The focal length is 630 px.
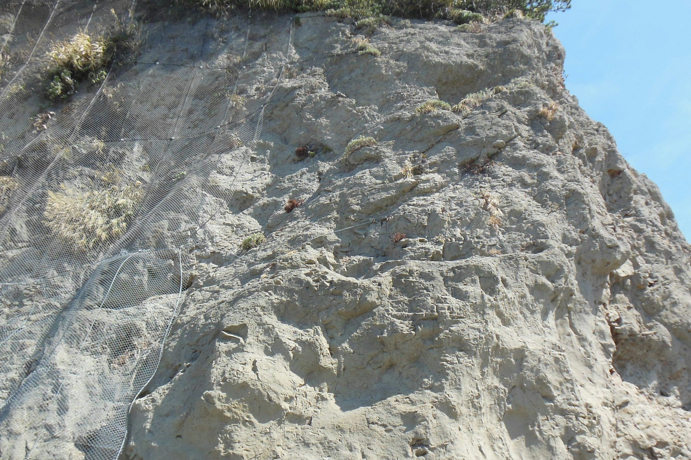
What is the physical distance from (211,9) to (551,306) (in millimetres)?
7556

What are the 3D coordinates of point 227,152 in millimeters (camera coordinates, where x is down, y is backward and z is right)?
(-1068, -8595, -1632)

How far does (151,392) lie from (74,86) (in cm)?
576

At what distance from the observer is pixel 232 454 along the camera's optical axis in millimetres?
5317

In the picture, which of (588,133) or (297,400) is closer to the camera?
(297,400)

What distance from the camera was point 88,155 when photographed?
874cm

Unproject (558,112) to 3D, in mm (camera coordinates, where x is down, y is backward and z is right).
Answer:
(-1507, -8161, 2730)

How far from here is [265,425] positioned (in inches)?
217

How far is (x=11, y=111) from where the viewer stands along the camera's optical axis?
9420 mm

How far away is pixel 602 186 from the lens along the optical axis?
820cm

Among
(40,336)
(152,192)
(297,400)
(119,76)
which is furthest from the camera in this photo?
(119,76)

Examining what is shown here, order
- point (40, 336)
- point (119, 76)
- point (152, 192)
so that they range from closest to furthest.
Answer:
1. point (40, 336)
2. point (152, 192)
3. point (119, 76)

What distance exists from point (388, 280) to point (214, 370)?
1908mm

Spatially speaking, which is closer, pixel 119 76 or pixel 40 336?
pixel 40 336

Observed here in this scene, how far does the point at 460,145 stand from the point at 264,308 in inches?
130

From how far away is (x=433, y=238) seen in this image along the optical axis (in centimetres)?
673

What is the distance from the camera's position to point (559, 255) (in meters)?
6.58

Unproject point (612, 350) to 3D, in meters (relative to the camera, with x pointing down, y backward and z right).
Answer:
(1.22, -6.58, 2.71)

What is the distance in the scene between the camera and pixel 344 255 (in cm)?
692

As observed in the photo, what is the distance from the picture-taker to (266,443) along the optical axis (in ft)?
17.7

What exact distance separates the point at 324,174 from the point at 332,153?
457mm

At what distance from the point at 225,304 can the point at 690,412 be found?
473 cm

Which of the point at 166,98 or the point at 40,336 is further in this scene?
the point at 166,98
